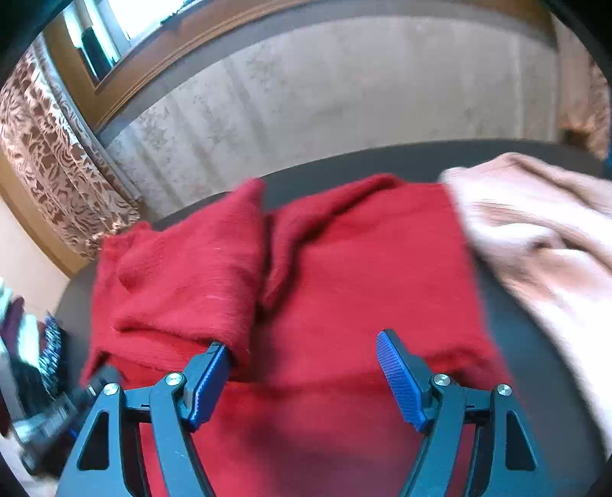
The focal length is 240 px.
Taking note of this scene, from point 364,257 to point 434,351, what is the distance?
80 mm

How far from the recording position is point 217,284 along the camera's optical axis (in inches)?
5.05

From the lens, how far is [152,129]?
0.444 m

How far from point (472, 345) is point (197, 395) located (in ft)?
0.449

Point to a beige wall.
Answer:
[325,96]

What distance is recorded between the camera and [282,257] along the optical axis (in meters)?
0.166

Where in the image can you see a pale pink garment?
(536, 236)

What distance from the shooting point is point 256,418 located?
12.4 cm

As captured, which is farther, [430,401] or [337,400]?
[337,400]

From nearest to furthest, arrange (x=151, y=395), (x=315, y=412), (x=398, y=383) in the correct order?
1. (x=151, y=395)
2. (x=398, y=383)
3. (x=315, y=412)

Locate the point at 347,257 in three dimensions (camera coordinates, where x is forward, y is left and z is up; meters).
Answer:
(0.166, -0.029, 0.005)

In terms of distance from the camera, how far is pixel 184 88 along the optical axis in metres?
0.384

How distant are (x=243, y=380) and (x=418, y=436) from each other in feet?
0.369

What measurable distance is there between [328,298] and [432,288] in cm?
6.9

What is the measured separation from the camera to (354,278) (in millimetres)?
156

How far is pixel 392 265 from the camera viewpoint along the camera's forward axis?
153 mm

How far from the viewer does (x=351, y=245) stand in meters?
0.171

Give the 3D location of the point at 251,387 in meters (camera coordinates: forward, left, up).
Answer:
(0.135, 0.035, -0.079)

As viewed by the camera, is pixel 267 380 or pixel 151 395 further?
pixel 267 380

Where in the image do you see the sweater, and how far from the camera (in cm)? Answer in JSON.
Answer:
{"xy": [363, 267], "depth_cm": 15.8}
